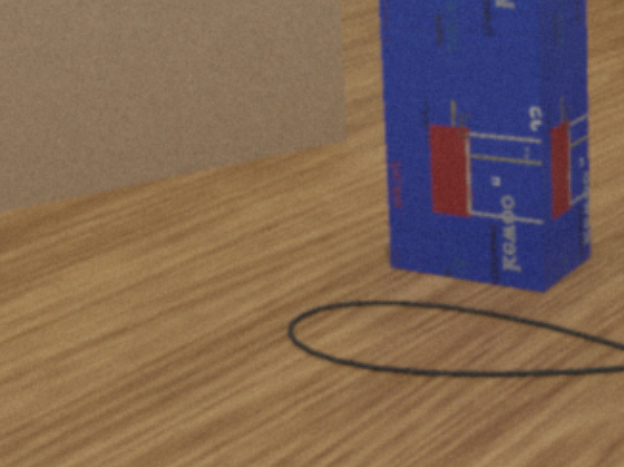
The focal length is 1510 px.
the spot at column 50, row 175 depth from viewpoint:
108.6 cm
camera range to the spot at column 544, row 395:
73.4 cm
the spot at column 353, row 8 distance from viewpoint:
182.4 cm
